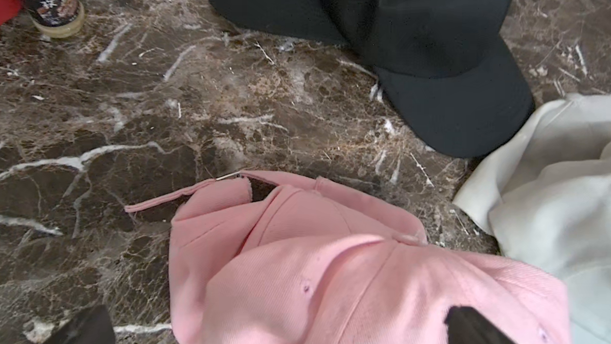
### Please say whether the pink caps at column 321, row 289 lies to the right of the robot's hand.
yes

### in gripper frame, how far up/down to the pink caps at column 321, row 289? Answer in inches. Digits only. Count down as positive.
1.8

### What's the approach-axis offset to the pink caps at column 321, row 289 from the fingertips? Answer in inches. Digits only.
1.8

